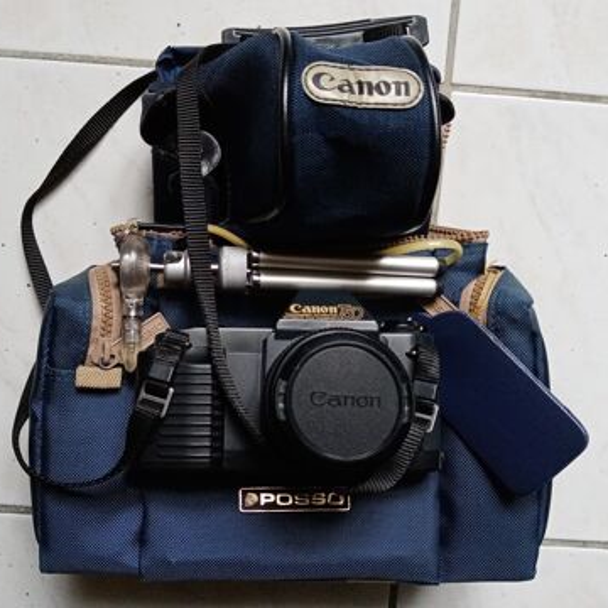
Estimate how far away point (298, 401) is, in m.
0.256
